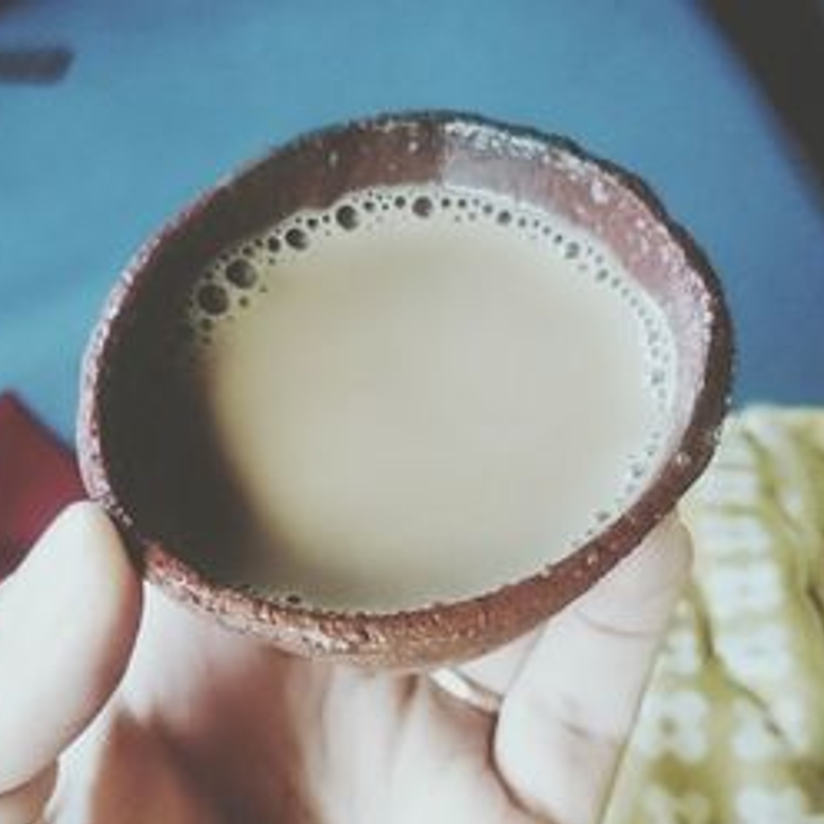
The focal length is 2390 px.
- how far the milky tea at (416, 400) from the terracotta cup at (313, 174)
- about 27 mm
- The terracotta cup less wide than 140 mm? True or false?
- true
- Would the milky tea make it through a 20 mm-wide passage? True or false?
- false
